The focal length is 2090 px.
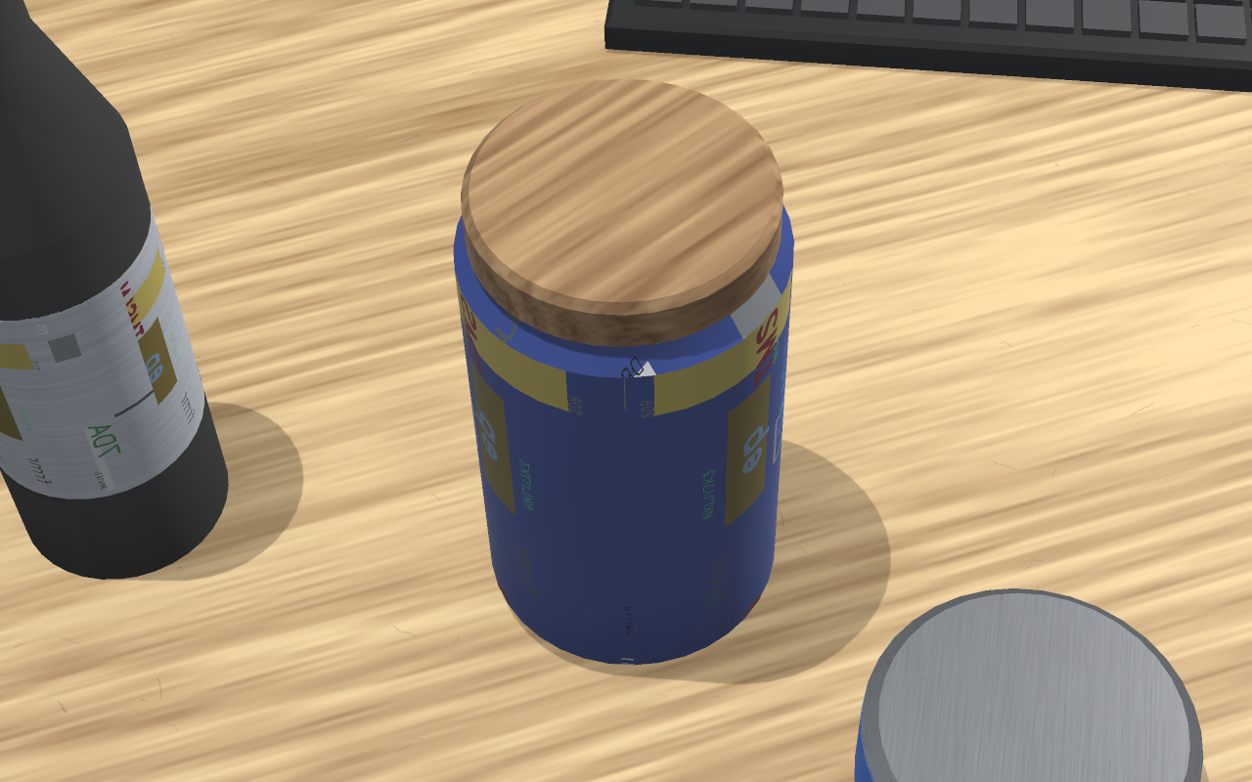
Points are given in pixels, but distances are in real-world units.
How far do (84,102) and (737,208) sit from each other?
155mm

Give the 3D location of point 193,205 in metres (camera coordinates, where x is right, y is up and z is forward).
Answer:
(-0.142, 0.061, 0.684)

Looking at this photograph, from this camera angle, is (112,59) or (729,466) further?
(112,59)

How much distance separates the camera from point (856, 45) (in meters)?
0.71

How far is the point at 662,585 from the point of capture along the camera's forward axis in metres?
0.54

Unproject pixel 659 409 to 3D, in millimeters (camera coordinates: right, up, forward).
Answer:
(8, -4, 478)

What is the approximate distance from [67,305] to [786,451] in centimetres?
21.8

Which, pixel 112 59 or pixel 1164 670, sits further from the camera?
pixel 112 59

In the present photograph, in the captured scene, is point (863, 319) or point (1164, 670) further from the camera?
point (863, 319)

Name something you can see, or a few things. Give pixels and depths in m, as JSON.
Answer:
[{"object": "jar", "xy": [627, 364], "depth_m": 0.467}]

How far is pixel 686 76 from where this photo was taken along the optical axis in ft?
2.35

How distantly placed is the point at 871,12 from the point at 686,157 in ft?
0.82

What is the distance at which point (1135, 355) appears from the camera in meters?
0.64

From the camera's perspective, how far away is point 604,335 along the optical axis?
1.514 ft

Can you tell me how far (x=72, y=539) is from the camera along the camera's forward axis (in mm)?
579

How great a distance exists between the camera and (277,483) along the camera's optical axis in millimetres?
614

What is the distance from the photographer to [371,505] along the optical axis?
0.61 m

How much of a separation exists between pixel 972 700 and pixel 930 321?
0.16m
